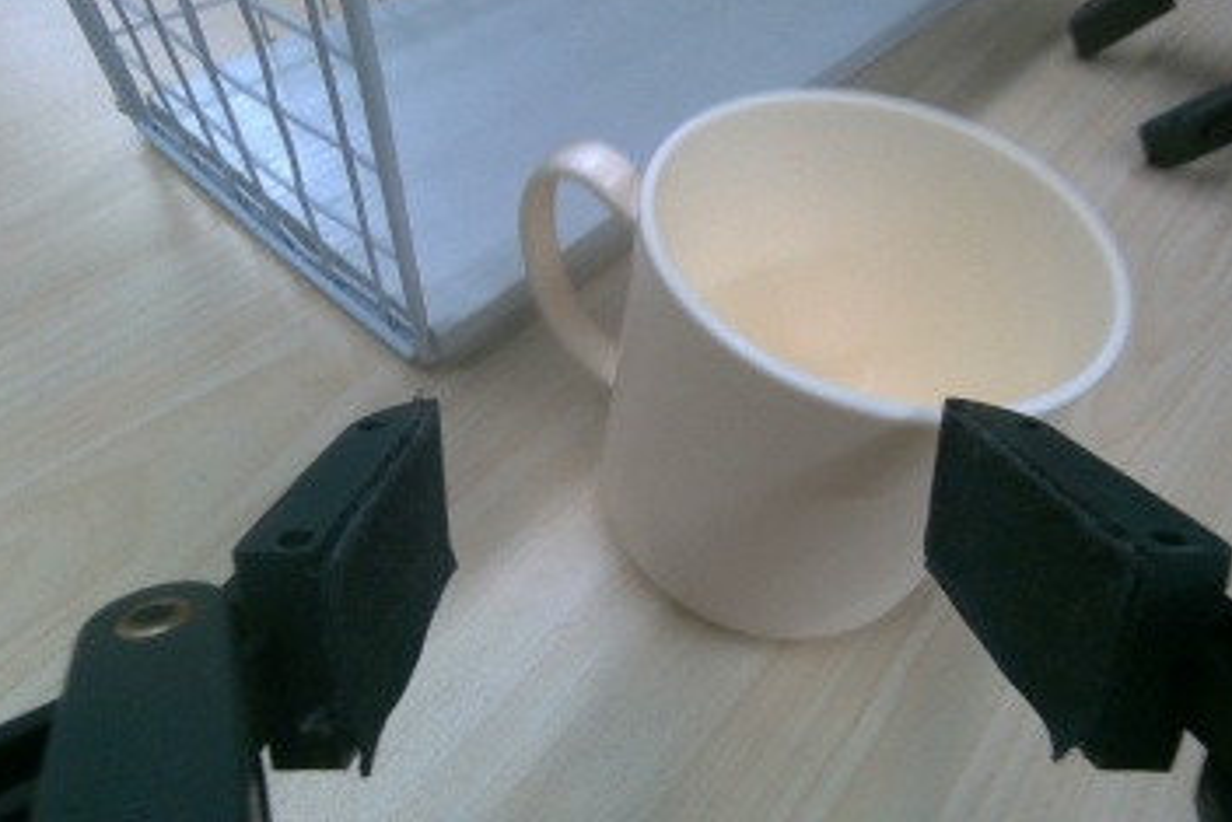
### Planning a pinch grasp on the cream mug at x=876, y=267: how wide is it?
About 10.1 cm

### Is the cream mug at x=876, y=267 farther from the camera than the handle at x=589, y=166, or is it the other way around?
The cream mug

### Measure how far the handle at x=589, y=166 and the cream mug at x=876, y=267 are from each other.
About 7.3 cm

